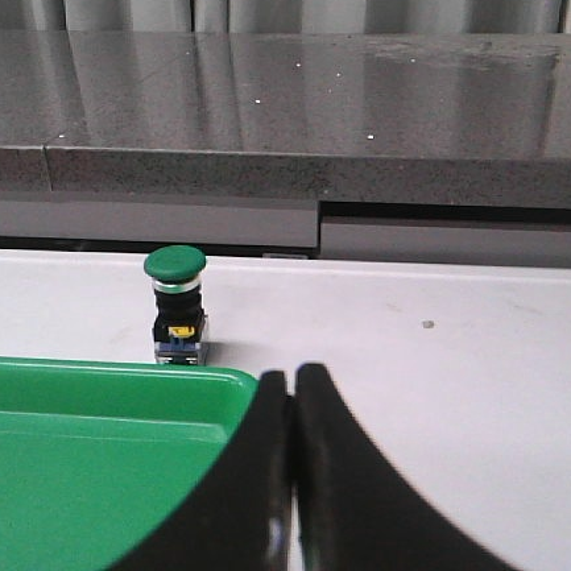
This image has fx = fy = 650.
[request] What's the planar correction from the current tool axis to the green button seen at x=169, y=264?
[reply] To line the gripper up with the green button seen at x=169, y=264 in its own frame, it should move 76mm left and 81mm down.
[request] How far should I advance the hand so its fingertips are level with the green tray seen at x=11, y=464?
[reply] The along-axis distance from the fingertips to the green tray seen at x=11, y=464 works out to 187mm.
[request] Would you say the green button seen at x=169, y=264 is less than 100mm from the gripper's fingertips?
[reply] No
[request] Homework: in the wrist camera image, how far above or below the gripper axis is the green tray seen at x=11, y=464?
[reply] In the gripper frame, the vertical correction needed to align with the green tray seen at x=11, y=464 is 165mm down.
